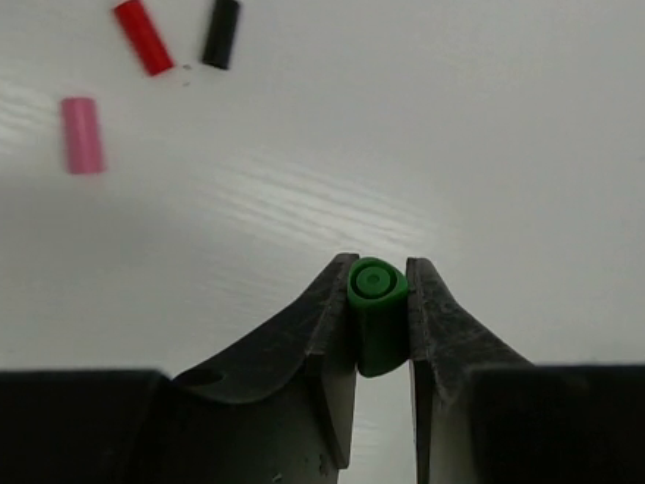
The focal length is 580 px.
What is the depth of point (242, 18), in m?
0.26
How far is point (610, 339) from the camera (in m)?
0.41
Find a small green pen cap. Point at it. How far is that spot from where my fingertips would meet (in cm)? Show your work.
Where the fingertips would meet: pixel (383, 267), depth ~ 14.9 cm
Small green pen cap: pixel (376, 317), depth ~ 11.6 cm
Ahead = object depth - fingertip depth = 11.6 - 14.9 = -3.3 cm
Right of the fingertips ~ 0.0 cm
Down from the fingertips ~ 0.7 cm
Straight-line distance = sqrt(ahead**2 + right**2 + down**2) = sqrt((-3.3)**2 + 0.0**2 + 0.7**2) = 3.4 cm
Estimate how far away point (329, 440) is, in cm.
8.9
